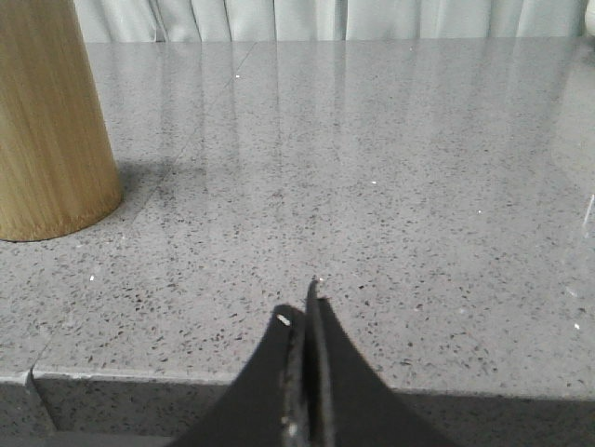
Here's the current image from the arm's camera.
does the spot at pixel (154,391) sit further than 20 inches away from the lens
no
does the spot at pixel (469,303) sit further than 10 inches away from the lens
no
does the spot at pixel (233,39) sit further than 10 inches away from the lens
yes
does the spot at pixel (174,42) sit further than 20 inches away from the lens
yes
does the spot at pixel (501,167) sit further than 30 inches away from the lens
no
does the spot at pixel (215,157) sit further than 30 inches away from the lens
no
